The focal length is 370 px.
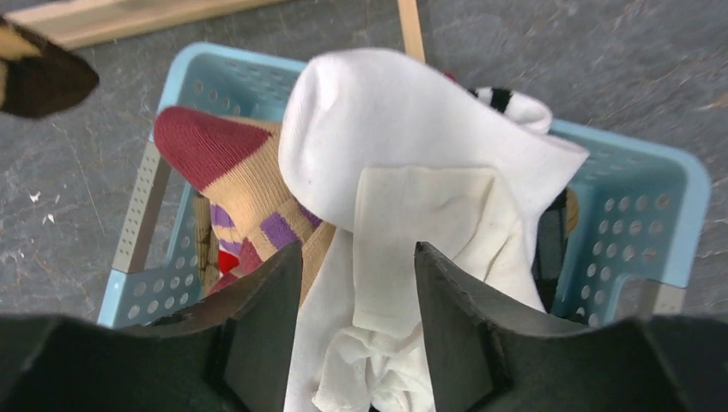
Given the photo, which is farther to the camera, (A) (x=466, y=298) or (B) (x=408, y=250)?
(B) (x=408, y=250)

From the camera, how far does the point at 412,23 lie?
0.864ft

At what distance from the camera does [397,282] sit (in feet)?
0.56

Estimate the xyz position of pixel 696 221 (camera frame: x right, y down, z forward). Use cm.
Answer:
(16.1, 0.7, 17.7)

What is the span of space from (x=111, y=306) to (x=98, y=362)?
22.0 cm

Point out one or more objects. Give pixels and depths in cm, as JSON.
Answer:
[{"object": "white sock", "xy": [412, 129], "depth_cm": 16.2}, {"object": "basket", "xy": [660, 223], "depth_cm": 18.9}]

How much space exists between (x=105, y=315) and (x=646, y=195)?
319 mm

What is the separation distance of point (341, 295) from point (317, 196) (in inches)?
1.82

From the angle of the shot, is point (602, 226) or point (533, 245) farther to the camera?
point (602, 226)

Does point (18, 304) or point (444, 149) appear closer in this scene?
point (444, 149)

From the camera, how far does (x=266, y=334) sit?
0.09 m

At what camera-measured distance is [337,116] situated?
0.532 feet

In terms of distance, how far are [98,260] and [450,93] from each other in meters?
0.32

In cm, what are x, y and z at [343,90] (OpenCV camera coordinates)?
(-0.8, -5.1, 16.1)

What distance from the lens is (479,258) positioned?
6.89 inches

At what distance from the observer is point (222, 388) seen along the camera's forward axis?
0.06 m

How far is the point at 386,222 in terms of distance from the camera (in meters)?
0.17

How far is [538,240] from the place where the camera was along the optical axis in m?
0.21
